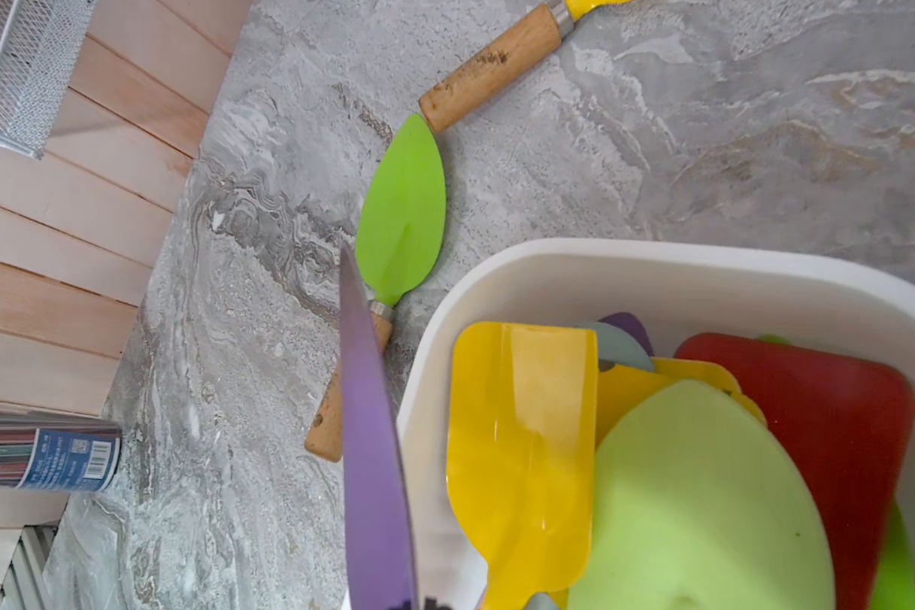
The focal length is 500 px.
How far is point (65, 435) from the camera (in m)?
0.454
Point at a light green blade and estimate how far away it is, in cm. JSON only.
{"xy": [403, 212], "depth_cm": 30.7}
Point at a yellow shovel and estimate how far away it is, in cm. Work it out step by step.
Pixel: (523, 372)
Opposite edges: (456, 517), (591, 522)
Apparent size = sqrt((591 - 456)^2 + (522 - 517)^2) = 135 px
Actual size: about 4.8 cm
Distance from the camera = focal length * actual size / apparent size = 500 * 4.8 / 135 = 17.8 cm
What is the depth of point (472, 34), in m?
0.318
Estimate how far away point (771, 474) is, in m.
0.137
